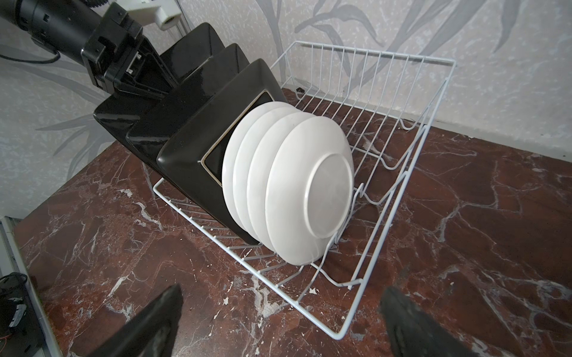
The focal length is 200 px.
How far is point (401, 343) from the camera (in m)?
0.080
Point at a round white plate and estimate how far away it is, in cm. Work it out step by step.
Position in the image: (310, 179)
Endpoints: (293, 264), (325, 117)
Size in pixels = √((325 − 293)² + (264 − 117)²) = 150 px
Real size ≈ 18.9 cm
Depth = focal length × real size ÷ size in pixels = 200 × 18.9 ÷ 150 = 25.2 cm
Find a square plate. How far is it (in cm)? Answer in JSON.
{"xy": [189, 159], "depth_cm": 23.6}
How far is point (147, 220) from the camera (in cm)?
44.7
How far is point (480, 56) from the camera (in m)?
0.347
